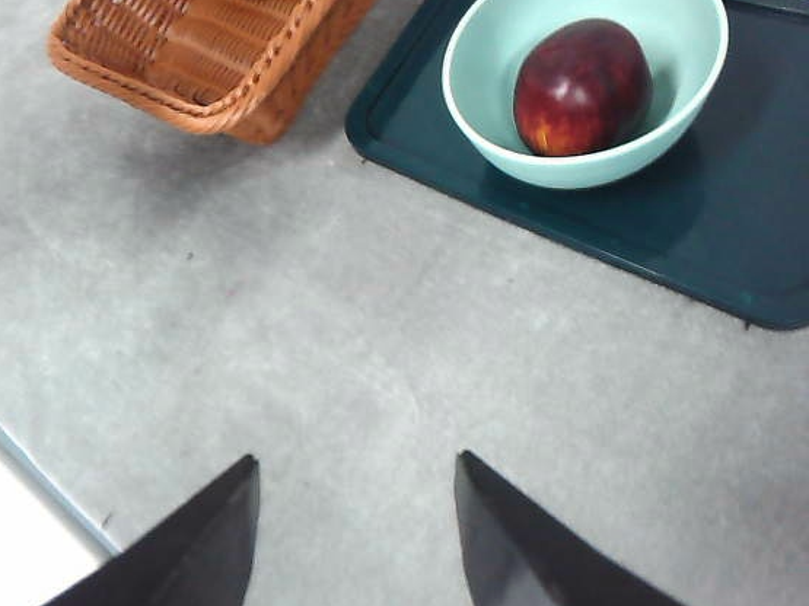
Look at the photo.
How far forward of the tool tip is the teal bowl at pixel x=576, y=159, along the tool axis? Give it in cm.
17.4 cm
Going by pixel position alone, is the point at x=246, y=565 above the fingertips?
no
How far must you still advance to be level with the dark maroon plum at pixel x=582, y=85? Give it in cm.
20.0 cm
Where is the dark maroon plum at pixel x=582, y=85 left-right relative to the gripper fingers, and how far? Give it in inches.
right 3.9 in
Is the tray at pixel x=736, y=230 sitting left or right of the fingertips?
right
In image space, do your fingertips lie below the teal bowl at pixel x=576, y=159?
yes
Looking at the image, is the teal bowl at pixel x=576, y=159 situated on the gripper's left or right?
right
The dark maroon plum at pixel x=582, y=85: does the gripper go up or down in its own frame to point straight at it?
up
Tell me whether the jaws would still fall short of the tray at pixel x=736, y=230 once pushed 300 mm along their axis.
no
